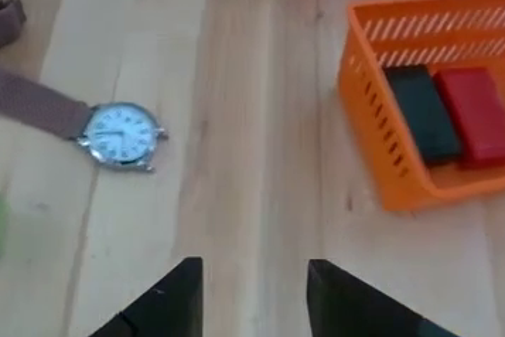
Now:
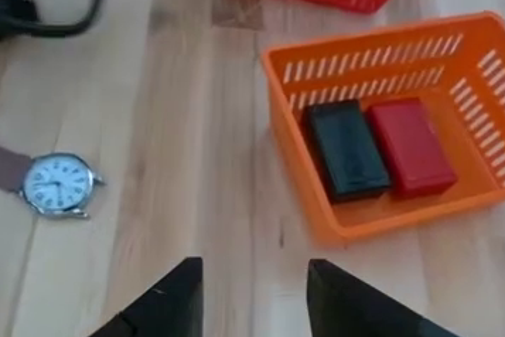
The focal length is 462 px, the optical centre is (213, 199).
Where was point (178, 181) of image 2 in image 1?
[243, 139]
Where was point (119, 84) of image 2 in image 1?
[179, 34]
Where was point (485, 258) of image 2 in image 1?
out of view
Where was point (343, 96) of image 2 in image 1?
[412, 60]
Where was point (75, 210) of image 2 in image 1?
[139, 162]
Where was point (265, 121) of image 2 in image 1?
[330, 81]
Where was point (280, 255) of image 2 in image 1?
[348, 219]
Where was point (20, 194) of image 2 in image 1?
[80, 143]
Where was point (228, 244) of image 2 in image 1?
[295, 205]
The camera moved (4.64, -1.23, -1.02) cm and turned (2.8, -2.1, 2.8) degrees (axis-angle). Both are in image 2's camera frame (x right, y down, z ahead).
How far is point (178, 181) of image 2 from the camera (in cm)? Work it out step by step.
Match in image 1: (243, 139)
Lens distortion: small
With the camera's turn undone = (243, 139) rotated by (-2.8, 2.1, -2.8) degrees = (257, 160)
Shift in x = 257 − 178 = 79 px
Pixels from centre = 257 − 213 = 44 px
Depth = (focal length × move right − pixels from centre × move ahead) / shift = (462 × 4.64 − 44 × (-1.02)) / 79 = (2143.68 − (-44.88)) / 79 = 2188.56 / 79 = 27.7 cm
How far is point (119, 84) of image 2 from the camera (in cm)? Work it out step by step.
Match in image 1: (179, 34)
Lens distortion: small
With the camera's turn undone = (179, 34) rotated by (-2.8, 2.1, -2.8) degrees = (189, 61)
Shift in x = 189 − 119 = 70 px
Pixels from centre = 189 − 213 = -24 px
Depth = (focal length × move right − pixels from centre × move ahead) / shift = (462 × 4.64 − (-24) × (-1.02)) / 70 = (2143.68 − 24.48) / 70 = 2119.2 / 70 = 30.3 cm
